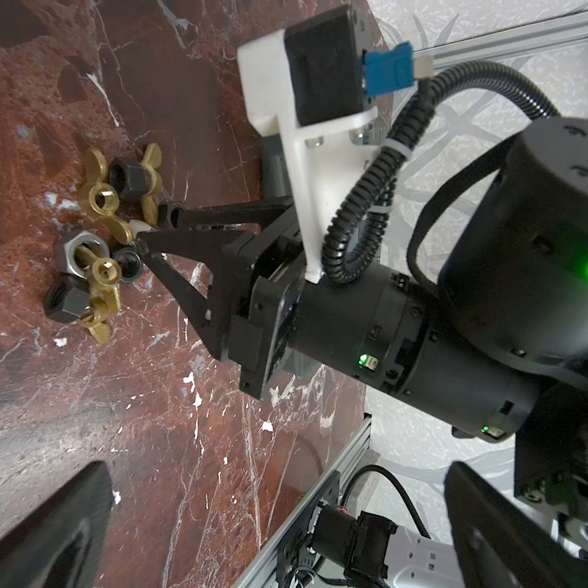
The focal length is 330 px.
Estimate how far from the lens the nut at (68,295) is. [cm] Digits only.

16.7

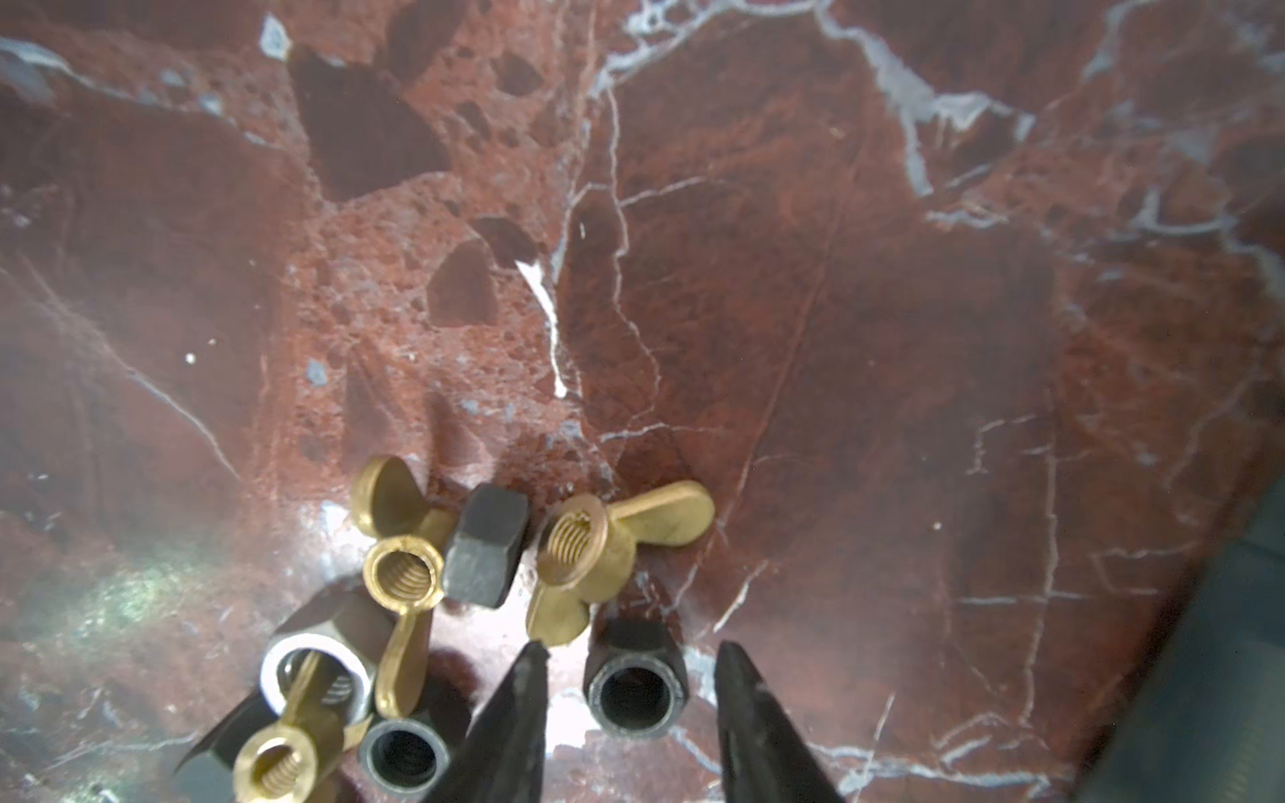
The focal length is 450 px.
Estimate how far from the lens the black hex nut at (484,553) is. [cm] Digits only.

8.1

